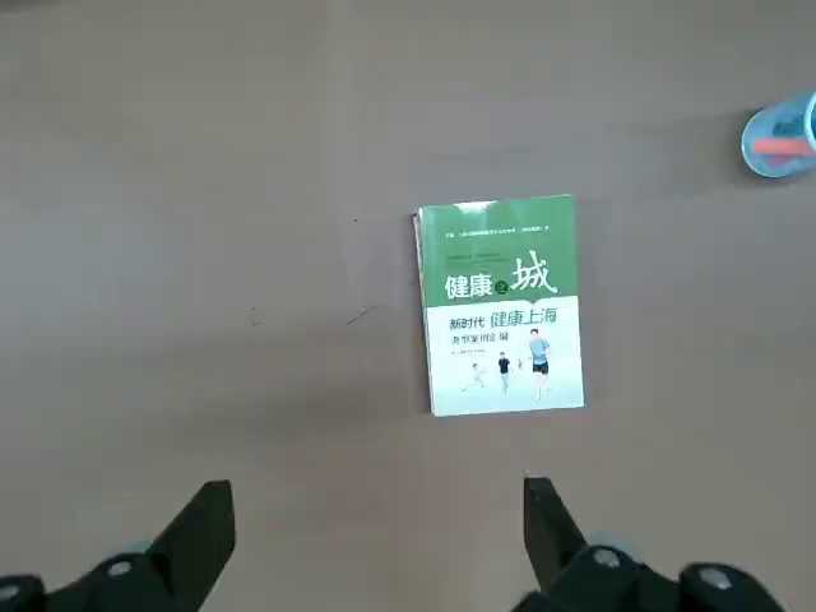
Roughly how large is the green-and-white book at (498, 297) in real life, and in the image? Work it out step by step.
Physical size ≈ 24.0 cm
Opposite edges: (493, 200), (506, 412)
Size in the image = √((506 − 493)² + (412 − 200)²) = 212 px
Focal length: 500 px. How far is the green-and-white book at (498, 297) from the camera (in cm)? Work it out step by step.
Depth = focal length × physical size ÷ size in the image = 500 × 24.0 ÷ 212 = 56.6 cm
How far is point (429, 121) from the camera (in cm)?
58.1
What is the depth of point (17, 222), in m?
0.589
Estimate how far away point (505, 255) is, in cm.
55.2
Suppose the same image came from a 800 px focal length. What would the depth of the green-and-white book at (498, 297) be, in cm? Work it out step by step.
Depth = focal length × physical size ÷ size in the image = 800 × 24.0 ÷ 212 = 90.6 cm
